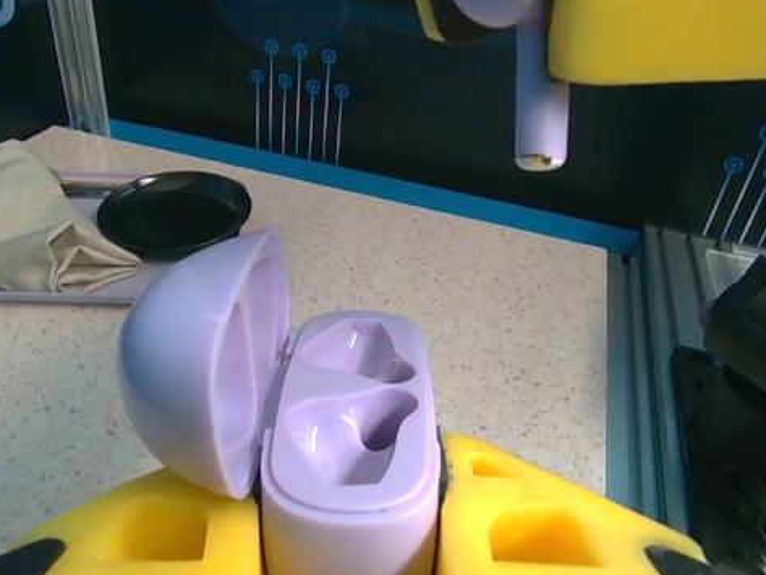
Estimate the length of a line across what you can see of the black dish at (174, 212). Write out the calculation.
Physical size ≈ 14.5 cm
Edges: (97, 216), (248, 216)
Size in the image = 248 − 97 = 151 px
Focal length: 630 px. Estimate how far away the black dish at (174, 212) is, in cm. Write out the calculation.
Distance = focal length × physical size / size in the image = 630 × 14.5 / 151 = 60.5 cm
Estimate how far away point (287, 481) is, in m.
0.065
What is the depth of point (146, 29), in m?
0.795
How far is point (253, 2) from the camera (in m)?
0.728
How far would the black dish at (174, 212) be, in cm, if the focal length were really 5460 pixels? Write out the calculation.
Distance = focal length × physical size / size in the image = 5460 × 14.5 / 151 = 524.3 cm
